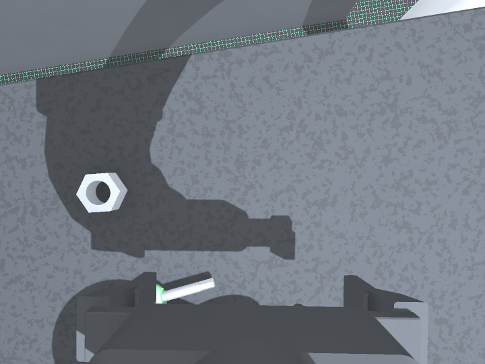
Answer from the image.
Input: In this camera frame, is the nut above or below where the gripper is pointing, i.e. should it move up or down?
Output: Up
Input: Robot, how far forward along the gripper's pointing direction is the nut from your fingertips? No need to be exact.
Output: 5 centimetres
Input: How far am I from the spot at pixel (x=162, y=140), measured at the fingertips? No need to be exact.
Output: 12 centimetres
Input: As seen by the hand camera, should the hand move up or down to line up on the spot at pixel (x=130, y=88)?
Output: Up
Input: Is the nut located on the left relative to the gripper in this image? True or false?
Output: True
